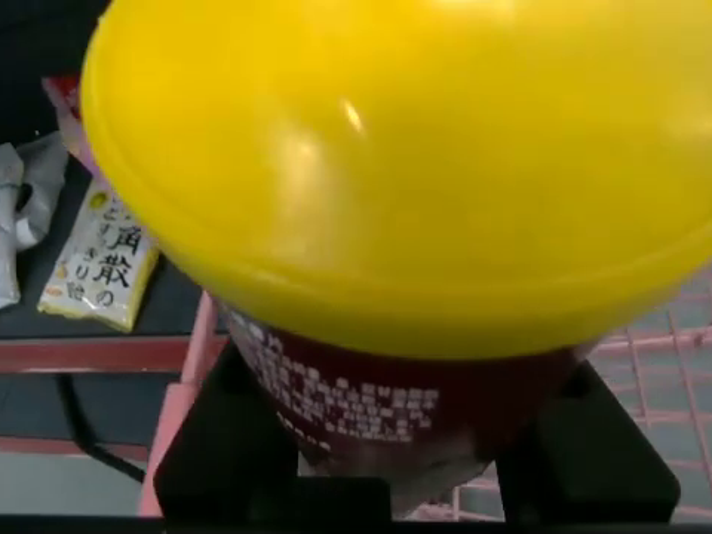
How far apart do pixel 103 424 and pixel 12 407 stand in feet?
0.796

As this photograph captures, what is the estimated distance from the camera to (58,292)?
0.512 metres

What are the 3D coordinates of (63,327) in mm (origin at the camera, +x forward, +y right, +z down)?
(513, -312, 64)

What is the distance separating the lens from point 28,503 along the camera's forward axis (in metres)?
0.984

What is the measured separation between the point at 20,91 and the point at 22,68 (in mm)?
42

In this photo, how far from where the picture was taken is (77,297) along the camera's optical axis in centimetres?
50.3

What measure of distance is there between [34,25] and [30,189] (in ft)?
0.632

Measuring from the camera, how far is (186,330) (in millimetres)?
471

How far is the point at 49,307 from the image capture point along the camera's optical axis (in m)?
0.515

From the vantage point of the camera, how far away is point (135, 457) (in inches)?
35.59

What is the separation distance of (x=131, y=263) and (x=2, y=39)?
303 mm

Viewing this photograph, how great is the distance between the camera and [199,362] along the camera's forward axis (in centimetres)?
19.7

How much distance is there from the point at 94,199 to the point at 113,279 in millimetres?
120

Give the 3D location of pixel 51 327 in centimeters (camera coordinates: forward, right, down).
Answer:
(51.9, -32.9, 6.5)

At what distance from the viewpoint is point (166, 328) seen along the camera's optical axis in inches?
18.72

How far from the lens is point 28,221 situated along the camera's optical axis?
1.875 ft

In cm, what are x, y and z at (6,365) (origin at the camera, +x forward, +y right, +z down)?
(55.8, -40.6, 11.5)
